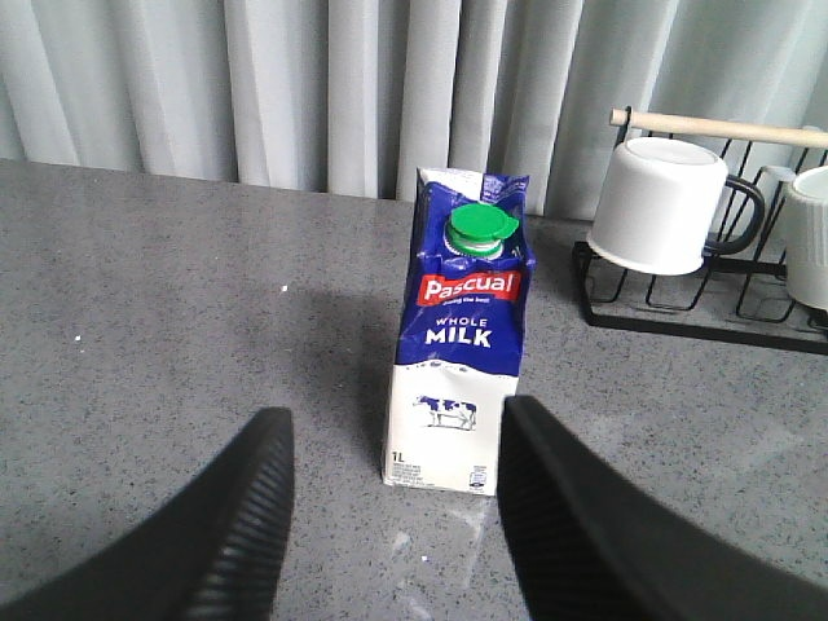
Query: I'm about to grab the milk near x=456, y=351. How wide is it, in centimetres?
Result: 6.8 centimetres
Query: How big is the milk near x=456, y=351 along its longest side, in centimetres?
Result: 20.5 centimetres
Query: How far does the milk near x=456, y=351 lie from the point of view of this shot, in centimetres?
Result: 35.8 centimetres
